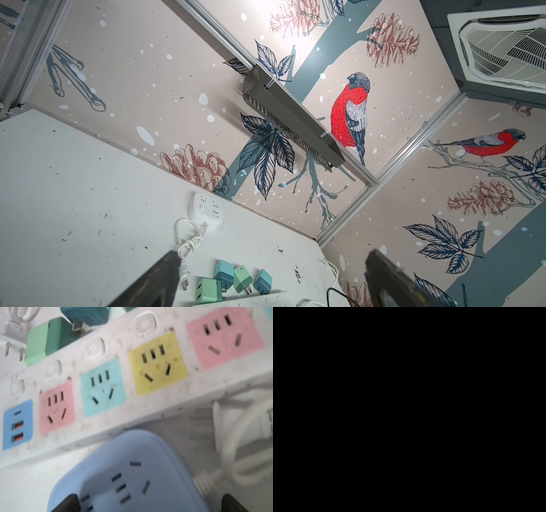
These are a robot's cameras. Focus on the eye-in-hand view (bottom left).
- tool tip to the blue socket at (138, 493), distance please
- about 11 mm
